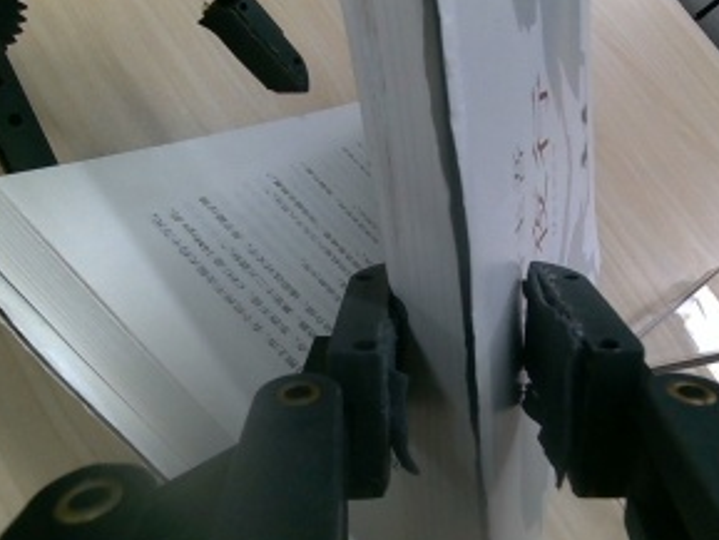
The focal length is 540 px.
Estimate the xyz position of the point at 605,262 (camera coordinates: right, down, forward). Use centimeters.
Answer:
(14.5, -0.4, 30.5)

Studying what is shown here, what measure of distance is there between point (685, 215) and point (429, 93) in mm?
334

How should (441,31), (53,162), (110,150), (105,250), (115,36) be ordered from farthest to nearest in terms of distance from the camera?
(115,36), (110,150), (53,162), (105,250), (441,31)

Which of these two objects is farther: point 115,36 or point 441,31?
point 115,36

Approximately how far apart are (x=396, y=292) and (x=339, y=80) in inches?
9.66

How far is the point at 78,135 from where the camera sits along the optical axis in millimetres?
259

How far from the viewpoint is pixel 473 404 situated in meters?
0.086

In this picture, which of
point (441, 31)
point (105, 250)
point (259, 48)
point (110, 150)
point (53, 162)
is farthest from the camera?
point (110, 150)

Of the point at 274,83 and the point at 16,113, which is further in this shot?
the point at 274,83

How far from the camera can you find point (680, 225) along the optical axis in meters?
0.331

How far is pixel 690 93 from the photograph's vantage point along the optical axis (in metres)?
0.384

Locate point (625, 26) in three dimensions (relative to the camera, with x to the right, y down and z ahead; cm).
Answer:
(20.3, -18.7, 39.3)

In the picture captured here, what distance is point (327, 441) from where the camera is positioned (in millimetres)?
59

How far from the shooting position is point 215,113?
28.1 centimetres

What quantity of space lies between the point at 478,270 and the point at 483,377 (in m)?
0.018

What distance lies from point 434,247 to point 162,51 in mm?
256

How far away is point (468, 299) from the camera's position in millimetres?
81

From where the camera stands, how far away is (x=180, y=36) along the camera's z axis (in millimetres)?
293

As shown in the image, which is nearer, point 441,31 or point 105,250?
point 441,31

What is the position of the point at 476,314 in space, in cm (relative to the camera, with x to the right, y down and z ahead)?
(1.8, 0.7, 8.3)

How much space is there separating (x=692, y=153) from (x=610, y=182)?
8.6 cm

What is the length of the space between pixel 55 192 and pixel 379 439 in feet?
0.406

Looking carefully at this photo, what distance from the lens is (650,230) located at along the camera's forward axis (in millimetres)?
324
